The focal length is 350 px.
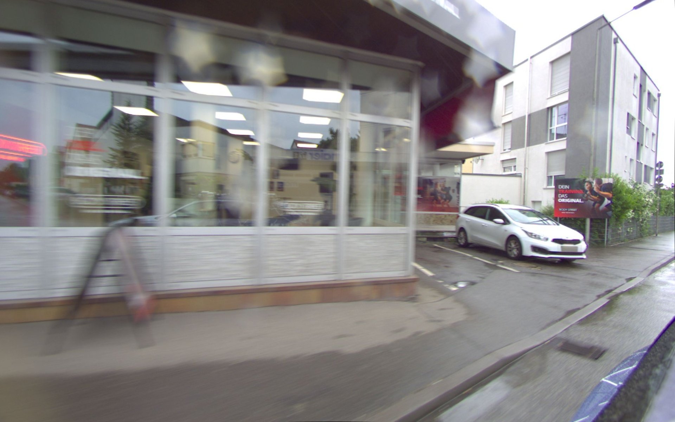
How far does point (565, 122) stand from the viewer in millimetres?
21749

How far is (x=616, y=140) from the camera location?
2123cm

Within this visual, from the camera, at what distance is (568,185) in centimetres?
1379

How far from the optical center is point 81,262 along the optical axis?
11.4ft

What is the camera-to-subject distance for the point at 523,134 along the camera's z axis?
25.5m

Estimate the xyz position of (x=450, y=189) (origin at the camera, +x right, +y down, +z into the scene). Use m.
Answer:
(5.37, -0.79, 15.90)

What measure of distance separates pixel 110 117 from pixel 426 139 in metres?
7.34

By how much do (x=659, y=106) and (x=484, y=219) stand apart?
31.9m

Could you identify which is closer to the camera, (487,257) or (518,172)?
(487,257)

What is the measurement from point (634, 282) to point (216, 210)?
8.46 m

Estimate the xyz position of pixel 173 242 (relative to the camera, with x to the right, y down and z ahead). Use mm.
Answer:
(-1815, 391, 3961)

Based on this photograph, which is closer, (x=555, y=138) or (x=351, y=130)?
(x=351, y=130)

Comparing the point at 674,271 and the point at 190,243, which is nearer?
the point at 190,243

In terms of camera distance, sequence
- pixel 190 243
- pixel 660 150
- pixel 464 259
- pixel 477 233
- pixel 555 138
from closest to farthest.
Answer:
pixel 190 243 < pixel 464 259 < pixel 477 233 < pixel 555 138 < pixel 660 150

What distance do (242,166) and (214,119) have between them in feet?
13.0

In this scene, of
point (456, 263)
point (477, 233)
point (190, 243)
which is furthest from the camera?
point (477, 233)

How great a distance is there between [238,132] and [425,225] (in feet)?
29.1

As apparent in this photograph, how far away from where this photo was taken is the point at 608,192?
1345 centimetres

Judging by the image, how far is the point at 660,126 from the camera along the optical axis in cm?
3027

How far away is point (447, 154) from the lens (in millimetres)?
15175

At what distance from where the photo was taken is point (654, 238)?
54.2ft

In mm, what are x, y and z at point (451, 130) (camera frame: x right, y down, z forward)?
(2217, -1375, 6533)

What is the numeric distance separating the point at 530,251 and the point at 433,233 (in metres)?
4.57
